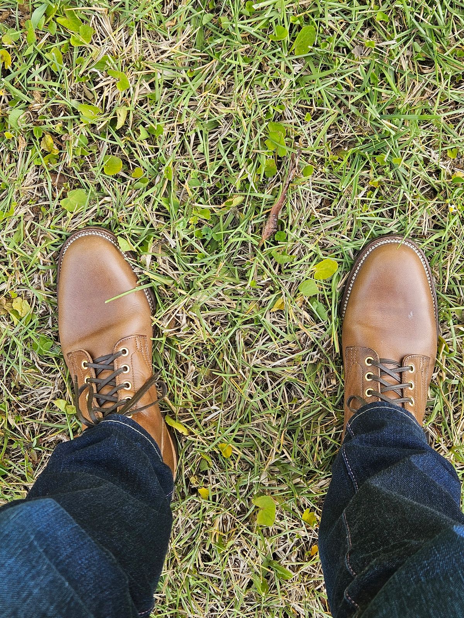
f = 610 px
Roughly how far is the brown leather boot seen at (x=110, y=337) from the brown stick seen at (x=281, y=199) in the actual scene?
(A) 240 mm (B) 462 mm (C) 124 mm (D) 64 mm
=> (A)
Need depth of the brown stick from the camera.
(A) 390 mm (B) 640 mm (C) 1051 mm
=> (B)
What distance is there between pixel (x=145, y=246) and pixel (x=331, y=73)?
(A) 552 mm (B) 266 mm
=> (B)
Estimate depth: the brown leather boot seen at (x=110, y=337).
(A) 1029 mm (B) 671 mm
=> (B)
